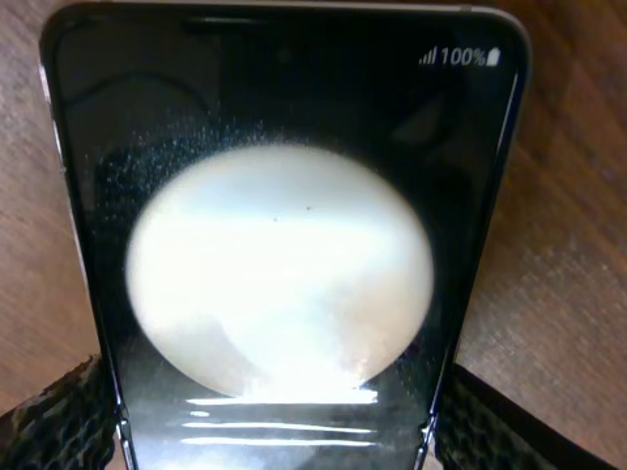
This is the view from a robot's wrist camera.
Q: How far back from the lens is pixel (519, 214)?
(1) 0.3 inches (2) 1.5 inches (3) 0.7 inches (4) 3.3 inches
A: (4) 3.3 inches
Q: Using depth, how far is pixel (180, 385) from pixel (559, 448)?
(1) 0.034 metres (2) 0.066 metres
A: (2) 0.066 metres
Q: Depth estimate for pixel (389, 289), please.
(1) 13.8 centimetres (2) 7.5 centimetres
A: (2) 7.5 centimetres
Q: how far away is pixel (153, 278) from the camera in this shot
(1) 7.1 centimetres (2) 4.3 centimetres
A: (1) 7.1 centimetres
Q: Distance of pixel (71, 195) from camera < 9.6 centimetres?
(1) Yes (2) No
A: (1) Yes
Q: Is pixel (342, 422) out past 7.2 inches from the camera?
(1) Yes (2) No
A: (2) No
